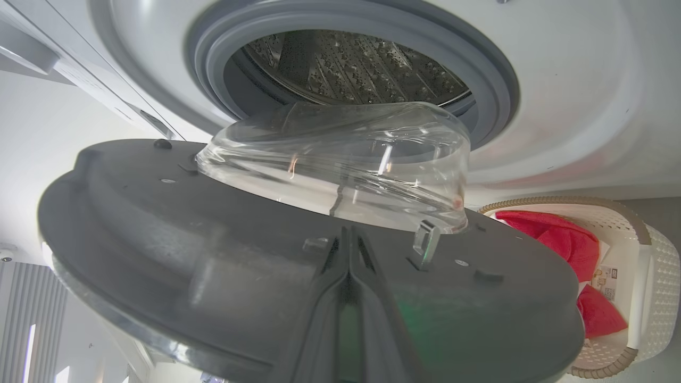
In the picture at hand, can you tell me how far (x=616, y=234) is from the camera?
0.35 m

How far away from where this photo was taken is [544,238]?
1.283 ft

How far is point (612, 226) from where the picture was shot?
0.34m

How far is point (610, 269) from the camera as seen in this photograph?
36.0 centimetres

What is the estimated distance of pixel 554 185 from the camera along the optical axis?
0.31 meters

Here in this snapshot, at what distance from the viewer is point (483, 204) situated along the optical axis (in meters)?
0.50

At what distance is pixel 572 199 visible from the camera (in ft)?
1.07

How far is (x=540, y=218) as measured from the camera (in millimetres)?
402

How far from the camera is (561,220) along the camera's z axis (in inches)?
15.30
